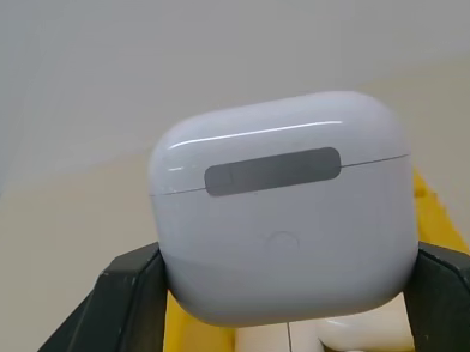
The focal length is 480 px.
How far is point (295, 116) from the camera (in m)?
0.084
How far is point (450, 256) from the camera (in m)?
0.084
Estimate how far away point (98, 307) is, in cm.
7.1
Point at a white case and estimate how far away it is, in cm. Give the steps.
Pixel: (282, 198)
Endpoints: (157, 228), (411, 192)
Span in the image = √((411 − 157)² + (228 − 192)²) = 257 px
Actual span ≈ 4.7 cm
Depth = focal length × actual span / span in the image = 480 × 4.7 / 257 = 8.8 cm
